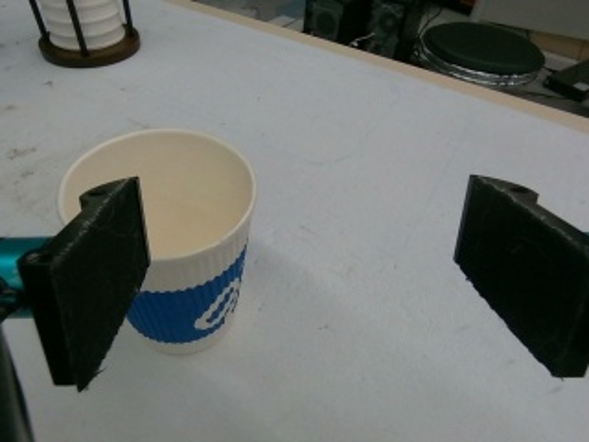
Would the spot at pixel 230,37 be more than 200 mm from the camera in this shot?
yep
How far from the camera would you say the spot at pixel 365,238 is? (in millimetres) Just the number.
269
i need the depth for the spot at pixel 315,46
(in millimetres) Just the number.
481
Please tell me the depth of the spot at pixel 523,50 as seen from the camera. (in millimetres) Just the number.
1089
Give me the range from the camera to the spot at pixel 162,293. (in millimetres) Just the number.
154
What's the distance to the spot at pixel 221,262 from the camera position? (in millimetres) Just the number.
155
Can you measure the spot at pixel 365,238 to the spot at pixel 523,50? (in millimetres) Just the number.
1094
